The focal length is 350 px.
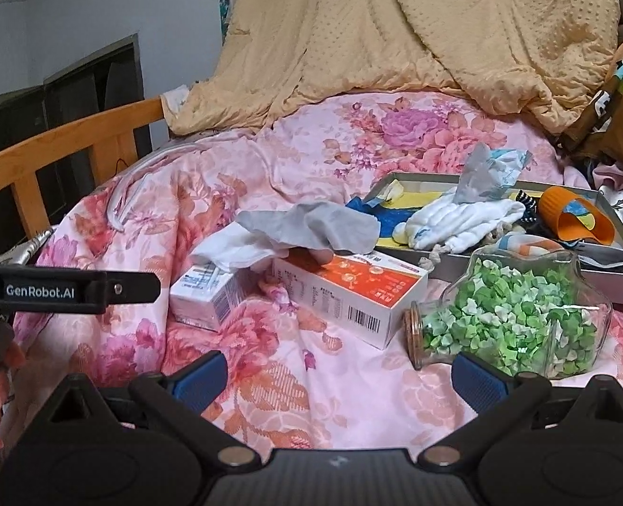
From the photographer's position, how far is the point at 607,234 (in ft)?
0.920

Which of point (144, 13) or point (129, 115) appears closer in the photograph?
point (129, 115)

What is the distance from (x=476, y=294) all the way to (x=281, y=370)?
161mm

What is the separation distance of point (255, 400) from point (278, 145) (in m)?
0.546

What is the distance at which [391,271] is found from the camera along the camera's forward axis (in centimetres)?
30.3

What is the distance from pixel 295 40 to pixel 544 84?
2.151 ft

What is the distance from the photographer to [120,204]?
36.5 centimetres

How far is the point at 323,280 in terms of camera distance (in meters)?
0.292

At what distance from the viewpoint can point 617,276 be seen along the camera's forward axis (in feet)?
0.756

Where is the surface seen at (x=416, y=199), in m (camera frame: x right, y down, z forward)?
(0.160, -0.083, 0.520)

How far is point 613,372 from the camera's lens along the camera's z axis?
0.604 feet

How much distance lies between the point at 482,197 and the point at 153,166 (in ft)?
1.456

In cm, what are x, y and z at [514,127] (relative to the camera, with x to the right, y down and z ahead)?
(40.4, -26.1, 59.4)

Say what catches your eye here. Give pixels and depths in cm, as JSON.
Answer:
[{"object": "orange box", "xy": [358, 298], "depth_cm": 27.4}, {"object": "white cloth", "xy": [235, 252], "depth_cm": 33.5}, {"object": "small white carton", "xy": [208, 296], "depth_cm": 29.3}, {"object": "grey cloth", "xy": [316, 226], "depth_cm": 32.5}, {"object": "grey tray", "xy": [618, 284], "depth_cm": 23.3}]

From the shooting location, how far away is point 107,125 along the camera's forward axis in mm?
566

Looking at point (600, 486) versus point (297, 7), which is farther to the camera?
point (297, 7)

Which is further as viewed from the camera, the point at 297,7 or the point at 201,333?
the point at 297,7

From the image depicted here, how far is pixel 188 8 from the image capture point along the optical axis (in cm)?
113.3
